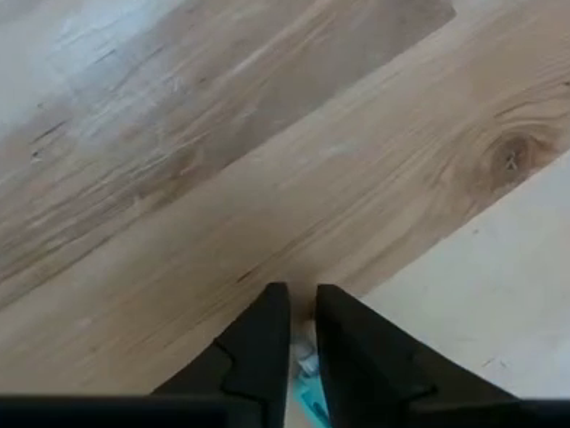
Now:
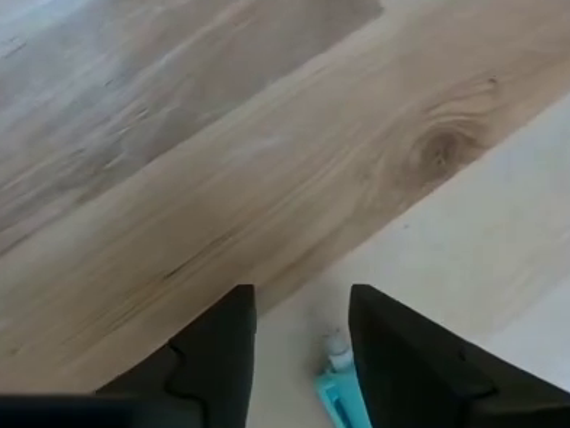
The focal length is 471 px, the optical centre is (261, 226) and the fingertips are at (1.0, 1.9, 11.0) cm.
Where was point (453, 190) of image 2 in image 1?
[525, 194]
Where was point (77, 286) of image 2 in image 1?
[155, 287]
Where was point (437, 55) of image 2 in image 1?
[510, 58]
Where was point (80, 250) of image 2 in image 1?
[158, 252]
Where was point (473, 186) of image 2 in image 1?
[547, 189]
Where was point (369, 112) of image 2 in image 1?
[439, 117]
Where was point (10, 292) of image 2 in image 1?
[93, 292]
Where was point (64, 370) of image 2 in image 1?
[140, 369]
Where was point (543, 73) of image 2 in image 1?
out of view
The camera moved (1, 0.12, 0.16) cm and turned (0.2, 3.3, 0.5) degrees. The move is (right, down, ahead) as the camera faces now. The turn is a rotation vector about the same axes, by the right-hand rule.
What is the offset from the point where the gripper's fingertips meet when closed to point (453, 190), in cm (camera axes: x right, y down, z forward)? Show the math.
Same point in image 1: (525, 194)
Lens distortion: small
Corrected for the turn = (525, 194) rotated by (-0.2, -3.3, -0.5) degrees = (490, 194)
Shift in x = 490 − 453 = 37 px
Pixels from centre = 490 − 261 = 229 px
Depth = (focal length × move right − pixels from centre × move ahead) ÷ shift = (471 × 1 − 229 × 0.16) ÷ 37 = (471 − 36.64) ÷ 37 = 434.36 ÷ 37 = 11.7 cm
Right of the camera = (x − centre x) × depth ÷ focal length = (453 − 261) × 11.7 ÷ 471 = 4.8 cm
Down from the camera = (y − centre y) × depth ÷ focal length = (190 − 226) × 11.7 ÷ 471 = -0.9 cm
From the fingertips = (right, down, depth) − fingertips = (4.8, -0.9, 11.7) − (1.0, 1.9, 11.0) = (3.8, -2.8, 0.7) cm
Would the fingertips close on that exact spot? no
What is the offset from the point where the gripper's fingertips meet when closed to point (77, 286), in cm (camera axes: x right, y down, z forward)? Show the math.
Same point in image 1: (155, 287)
Lens distortion: small
Corrected for the turn = (155, 287) rotated by (-0.2, -3.3, -0.5) degrees = (127, 291)
Shift in x = 127 − 77 = 50 px
Pixels from centre = 127 − 261 = -134 px
Depth = (focal length × move right − pixels from centre × move ahead) ÷ shift = (471 × 1 − (-134) × 0.16) ÷ 50 = (471 − (-21.44)) ÷ 50 = 492.44 ÷ 50 = 9.8 cm
Right of the camera = (x − centre x) × depth ÷ focal length = (77 − 261) × 9.8 ÷ 471 = -3.8 cm
Down from the camera = (y − centre y) × depth ÷ focal length = (286 − 226) × 9.8 ÷ 471 = 1.2 cm
From the fingertips = (right, down, depth) − fingertips = (-3.8, 1.2, 9.8) − (1.0, 1.9, 11.0) = (-4.8, -0.7, -1.2) cm
Would the fingertips close on that exact spot? maybe
